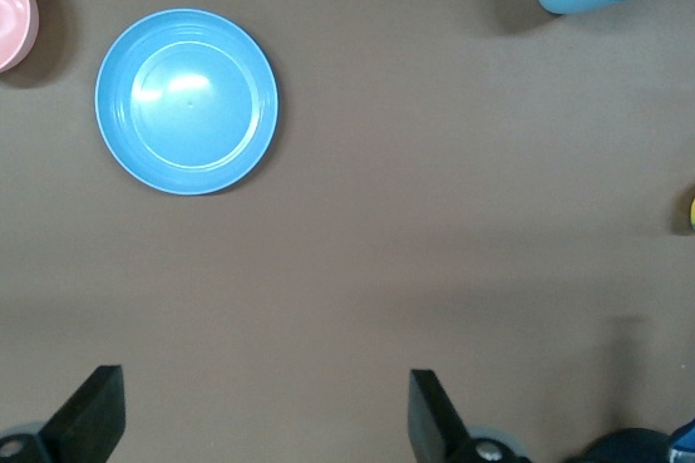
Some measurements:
Question: Exercise: find the lateral displacement from the fingertips to the blue plate at (187, 89).
A: left by 11.4 cm
B: right by 11.4 cm
Answer: A

Question: Ignoring left-right and up-down, how far ahead of the fingers along the gripper's axis is the blue plate at (187, 89)?
A: 39.5 cm
B: 9.2 cm
C: 15.0 cm
D: 24.4 cm
Answer: A

Question: How far above or below the gripper's pointing line is the blue plate at (187, 89) in the wrist camera image?
A: up by 14.2 cm
B: down by 14.2 cm
Answer: A

